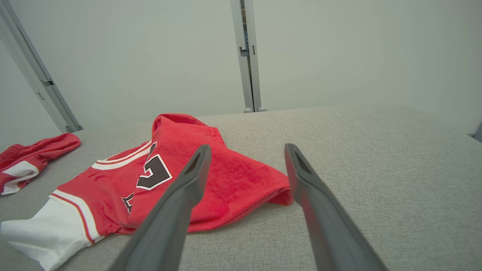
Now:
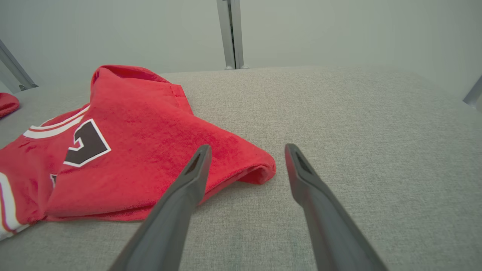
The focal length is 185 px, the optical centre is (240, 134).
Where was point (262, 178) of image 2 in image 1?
[289, 199]
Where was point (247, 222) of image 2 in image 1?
[279, 234]
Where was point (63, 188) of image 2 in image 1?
[140, 205]
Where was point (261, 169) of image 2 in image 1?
[288, 190]
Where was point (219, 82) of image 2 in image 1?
[245, 123]
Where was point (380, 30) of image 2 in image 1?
[383, 72]
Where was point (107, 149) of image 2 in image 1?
[169, 176]
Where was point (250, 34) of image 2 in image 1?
[267, 81]
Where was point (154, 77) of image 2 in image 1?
[195, 122]
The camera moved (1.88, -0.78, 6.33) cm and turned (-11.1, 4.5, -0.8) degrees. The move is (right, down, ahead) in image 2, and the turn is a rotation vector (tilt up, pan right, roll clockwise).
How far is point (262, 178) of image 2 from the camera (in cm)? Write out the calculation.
Same point in image 1: (289, 199)
Lens distortion: small
Corrected for the turn = (289, 199) rotated by (11.1, -4.5, 0.8) degrees = (271, 161)
Disparity in y = 161 - 178 = -17 px
Pixels from centre = 161 - 134 = 27 px
Depth = (focal length * move down - pixels from centre * move ahead) / disparity = (185 * (-0.78) - 27 * 6.33) / (-17) = (-144.3 - 170.91) / (-17) = -315.21 / (-17) = 18.5 cm
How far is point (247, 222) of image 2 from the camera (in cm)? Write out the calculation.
Same point in image 1: (279, 234)
Lens distortion: small
Corrected for the turn = (279, 234) rotated by (11.1, -4.5, 0.8) degrees = (261, 191)
Disparity in y = 191 - 222 = -31 px
Pixels from centre = 191 - 134 = 57 px
Depth = (focal length * move down - pixels from centre * move ahead) / disparity = (185 * (-0.78) - 57 * 6.33) / (-31) = (-144.3 - 360.81) / (-31) = -505.11 / (-31) = 16.3 cm
